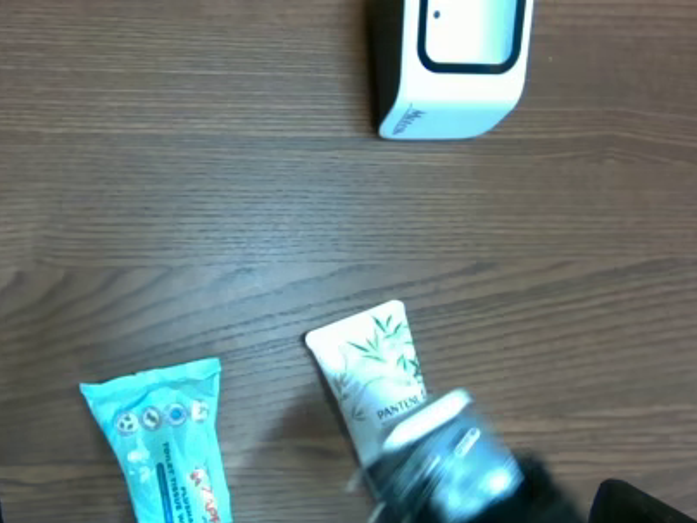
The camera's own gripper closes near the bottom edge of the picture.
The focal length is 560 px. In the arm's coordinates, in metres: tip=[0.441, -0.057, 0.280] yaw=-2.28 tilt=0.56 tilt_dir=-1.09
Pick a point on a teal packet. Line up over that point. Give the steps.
Teal packet: at (154, 406)
Spot straight below the gripper: (188, 389)
Error right in the picture ≈ -0.021 m
Error up in the picture ≈ -0.010 m
Picture right, in the arm's axes = (cos(yaw), sin(yaw)) = (cos(-2.28), sin(-2.28)) = (-0.651, -0.759)
Picture up, in the arm's axes = (-sin(yaw), cos(yaw)) = (0.759, -0.651)
Move = error right × picture right + error up × picture up = -0.021 × (-0.651, -0.759) + (-0.010) × (0.759, -0.651) = (0.006, 0.022) m
Target = tip + move = (0.441, -0.057) + (0.006, 0.022) = (0.447, -0.035) m
Length of the move = √(0.006² + 0.022²) = 0.023 m
Already lined up (within 0.02 m)? 0.023 ≥ 0.02, so no
